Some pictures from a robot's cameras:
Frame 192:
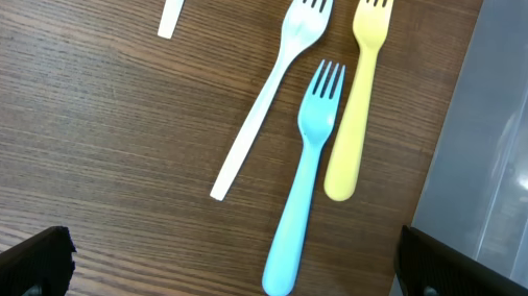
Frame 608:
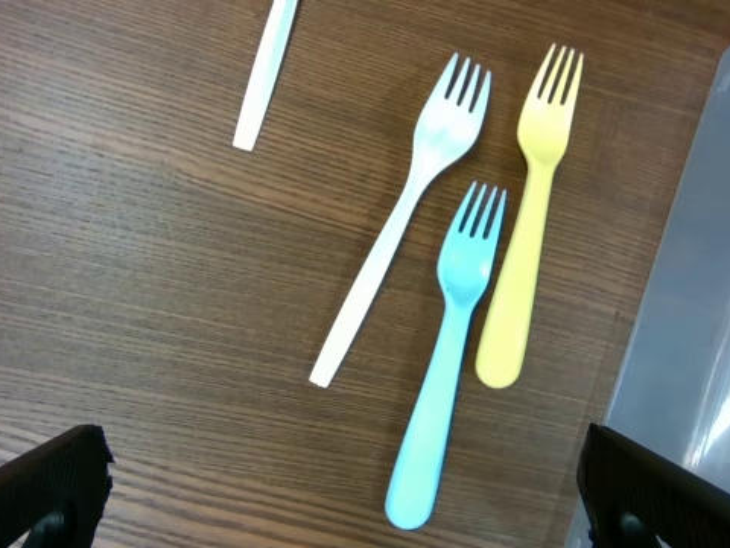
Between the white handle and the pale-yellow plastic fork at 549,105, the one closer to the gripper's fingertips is the white handle.
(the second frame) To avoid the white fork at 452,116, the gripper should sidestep left.
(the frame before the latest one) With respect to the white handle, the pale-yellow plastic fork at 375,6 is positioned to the right in the frame.
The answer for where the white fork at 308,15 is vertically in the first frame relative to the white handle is up.
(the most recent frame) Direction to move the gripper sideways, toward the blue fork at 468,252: right.
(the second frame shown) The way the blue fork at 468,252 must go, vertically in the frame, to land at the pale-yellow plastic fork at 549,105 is up.
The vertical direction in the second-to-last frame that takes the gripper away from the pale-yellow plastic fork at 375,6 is down.
